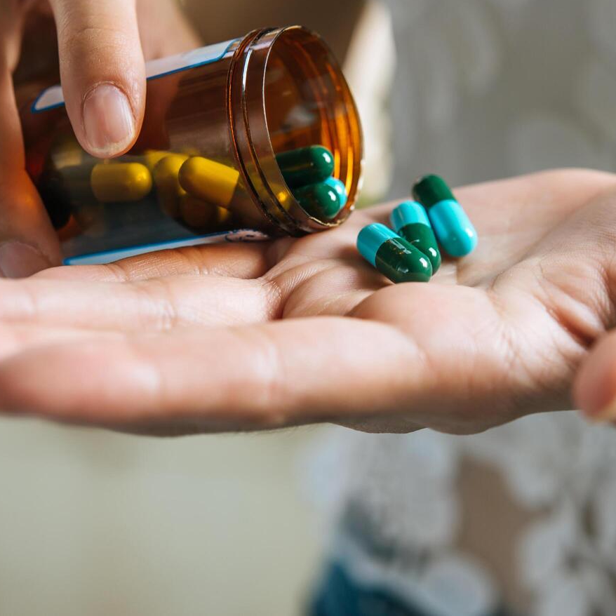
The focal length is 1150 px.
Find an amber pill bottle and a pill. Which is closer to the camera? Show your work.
Amber pill bottle: pixel (217, 146), depth ≈ 20.5 cm
Pill: pixel (446, 216), depth ≈ 23.0 cm
Compare the depths: 20.5 < 23.0
Closer to the camera: amber pill bottle
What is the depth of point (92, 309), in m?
0.167
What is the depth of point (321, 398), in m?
0.152
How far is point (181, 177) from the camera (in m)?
0.206
